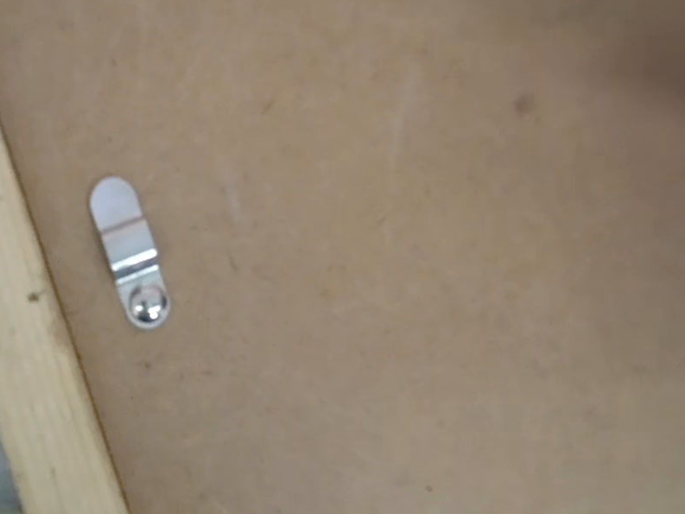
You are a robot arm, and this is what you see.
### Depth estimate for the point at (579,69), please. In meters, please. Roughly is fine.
About 0.13 m.

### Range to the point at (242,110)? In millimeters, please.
About 102 mm.

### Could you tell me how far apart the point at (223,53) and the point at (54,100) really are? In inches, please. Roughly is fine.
About 1 in.

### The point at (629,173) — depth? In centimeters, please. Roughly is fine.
About 13 cm.

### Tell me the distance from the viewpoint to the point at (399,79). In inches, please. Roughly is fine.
About 4 in.

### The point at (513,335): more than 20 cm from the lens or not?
No.

